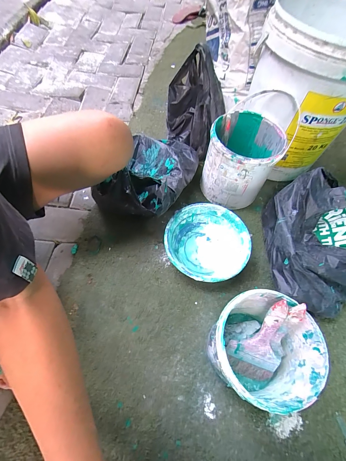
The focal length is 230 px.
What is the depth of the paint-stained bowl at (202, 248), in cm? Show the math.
Edge pixels: (163, 243), (251, 243)
True size ≈ 21.7 cm
Size in the image = 251 − 163 = 88 px
Depth = focal length × true size / size in the image = 230 × 21.7 / 88 = 56.7 cm
